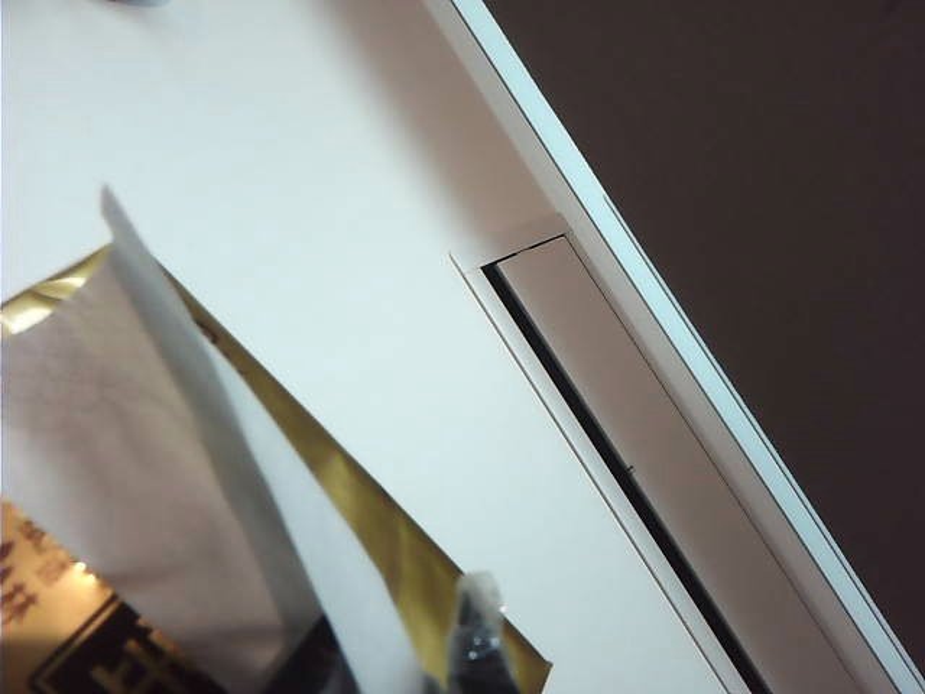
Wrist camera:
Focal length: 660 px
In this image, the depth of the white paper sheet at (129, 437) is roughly 10 cm.
